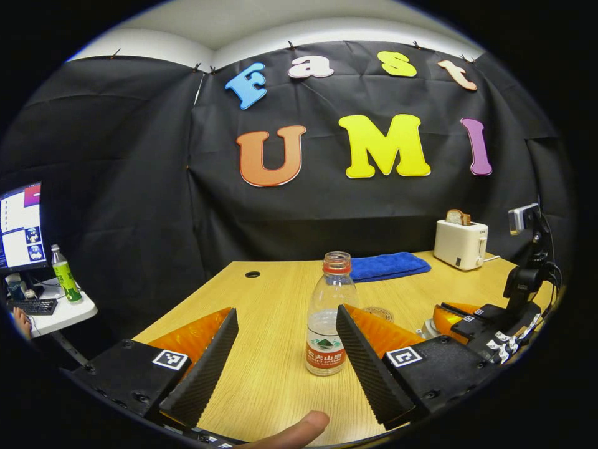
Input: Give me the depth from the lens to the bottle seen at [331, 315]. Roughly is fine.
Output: ~18 centimeters
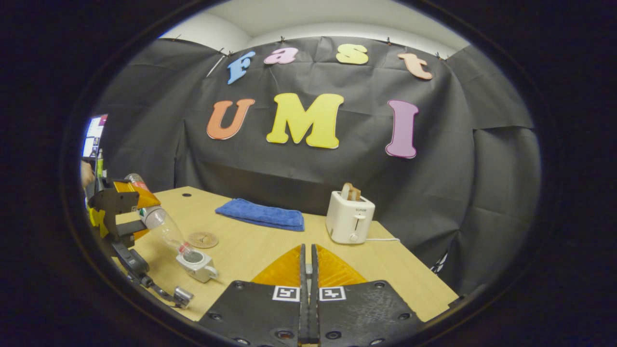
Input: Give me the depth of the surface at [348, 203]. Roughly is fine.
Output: ~46 centimeters
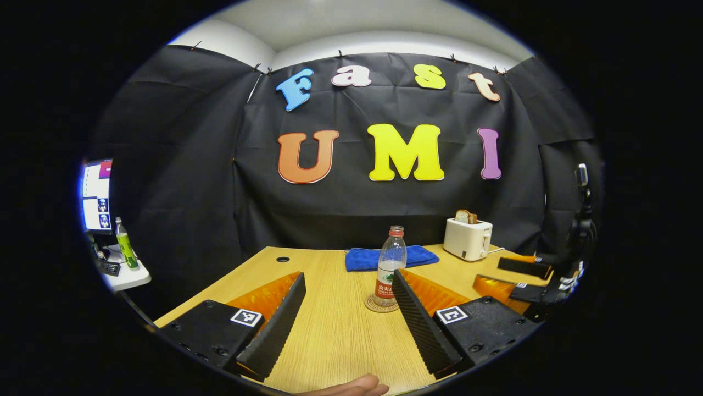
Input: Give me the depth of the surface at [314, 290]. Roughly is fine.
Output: ~39 centimeters
